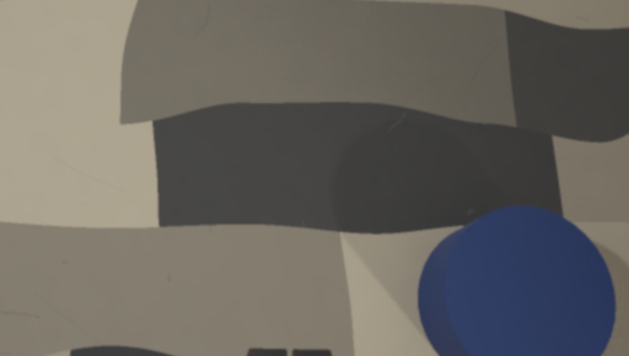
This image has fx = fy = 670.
Q: In this picture, how far from the camera is the cylinder at pixel (517, 300) (cm)? Round it. Just the number.
A: 19
Q: In this picture, how far from the camera is the spot at (542, 343) (cm)? Round it. Just the number.
A: 19
Q: In this picture, how far from the camera is the spot at (566, 28) (cm)? Round it. Just the number.
A: 25
Q: In this picture, how far from the camera is the spot at (482, 201) (cm)? Round it. Just the number.
A: 23
